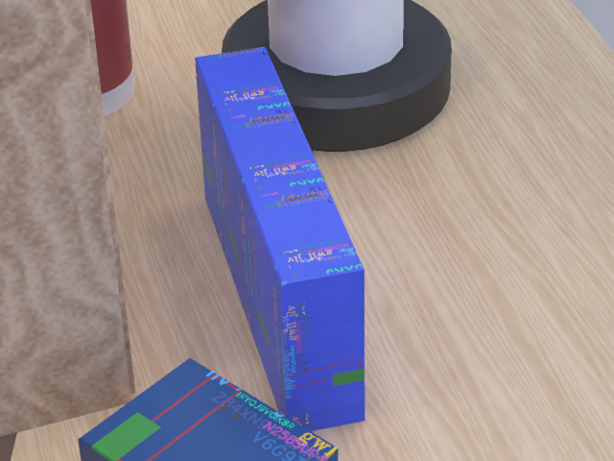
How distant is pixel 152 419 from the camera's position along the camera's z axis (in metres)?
0.734

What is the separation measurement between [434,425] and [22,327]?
0.622 ft

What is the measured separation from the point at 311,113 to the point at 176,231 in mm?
102

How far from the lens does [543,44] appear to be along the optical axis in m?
1.026

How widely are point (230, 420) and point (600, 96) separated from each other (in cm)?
35.7

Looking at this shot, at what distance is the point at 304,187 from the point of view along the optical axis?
2.506ft

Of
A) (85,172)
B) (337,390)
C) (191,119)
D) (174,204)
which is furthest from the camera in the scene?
(191,119)

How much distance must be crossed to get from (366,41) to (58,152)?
282 mm

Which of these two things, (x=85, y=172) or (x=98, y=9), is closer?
(x=85, y=172)

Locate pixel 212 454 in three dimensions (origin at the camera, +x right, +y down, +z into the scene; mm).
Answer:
(-40, 94, 716)

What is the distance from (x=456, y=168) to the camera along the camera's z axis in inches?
36.49

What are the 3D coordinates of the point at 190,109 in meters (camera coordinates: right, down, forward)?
(-0.067, -0.070, 0.979)

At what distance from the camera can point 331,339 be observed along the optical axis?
737mm

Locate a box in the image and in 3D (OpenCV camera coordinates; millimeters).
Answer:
(282, 241), at (-11, 5, 733)

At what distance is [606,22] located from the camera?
118.6 cm

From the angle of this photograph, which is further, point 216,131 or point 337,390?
point 216,131

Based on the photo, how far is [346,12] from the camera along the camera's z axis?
3.004ft

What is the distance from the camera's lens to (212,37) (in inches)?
40.98
